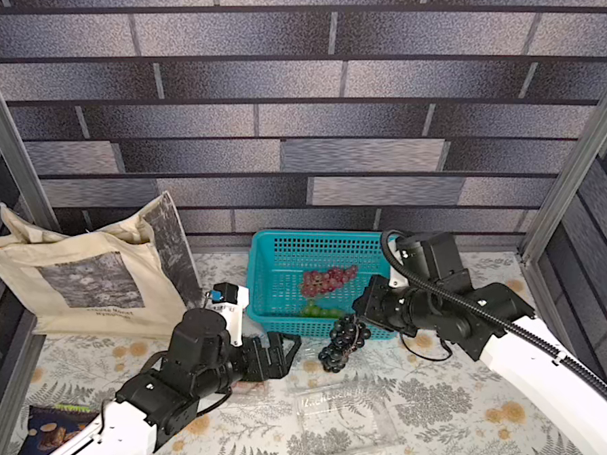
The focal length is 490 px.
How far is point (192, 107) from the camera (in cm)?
99.2
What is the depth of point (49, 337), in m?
1.072
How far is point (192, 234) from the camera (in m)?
1.244
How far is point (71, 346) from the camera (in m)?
1.062
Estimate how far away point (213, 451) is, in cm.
91.3
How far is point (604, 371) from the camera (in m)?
1.004
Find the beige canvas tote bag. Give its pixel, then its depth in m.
(137, 276), 0.949 m
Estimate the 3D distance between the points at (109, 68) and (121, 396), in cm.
66.1
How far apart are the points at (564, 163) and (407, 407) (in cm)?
64.6
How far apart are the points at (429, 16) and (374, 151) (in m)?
0.277
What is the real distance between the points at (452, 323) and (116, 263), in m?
0.624
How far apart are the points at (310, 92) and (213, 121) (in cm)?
20.6
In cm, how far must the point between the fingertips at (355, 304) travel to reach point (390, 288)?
10.3
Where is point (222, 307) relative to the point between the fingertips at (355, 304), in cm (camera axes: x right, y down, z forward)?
-20.8, 0.2, -9.1
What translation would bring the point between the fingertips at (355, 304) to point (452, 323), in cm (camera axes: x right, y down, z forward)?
6.4, 1.6, -25.2
